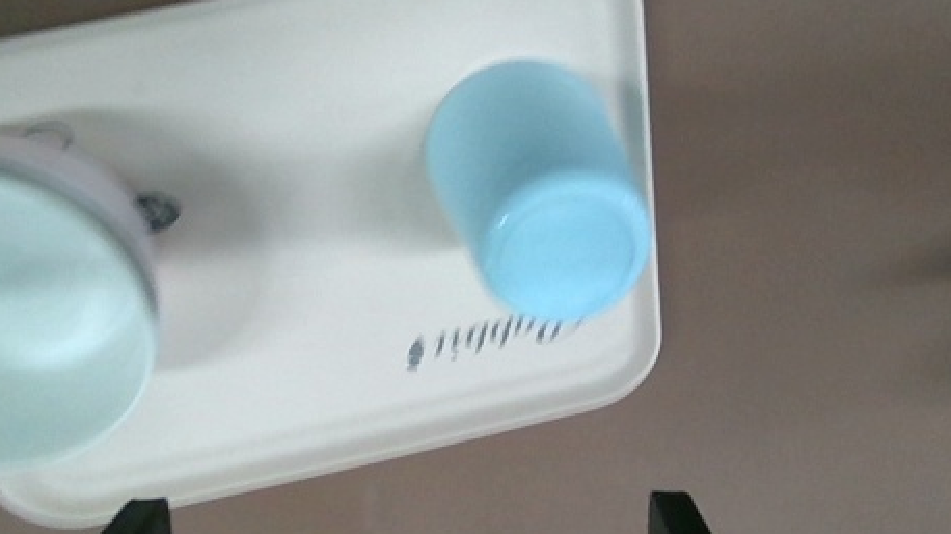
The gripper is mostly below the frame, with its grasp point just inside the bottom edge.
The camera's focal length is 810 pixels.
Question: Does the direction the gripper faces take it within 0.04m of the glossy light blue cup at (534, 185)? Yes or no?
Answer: no

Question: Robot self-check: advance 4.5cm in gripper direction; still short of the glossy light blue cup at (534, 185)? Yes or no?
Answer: yes

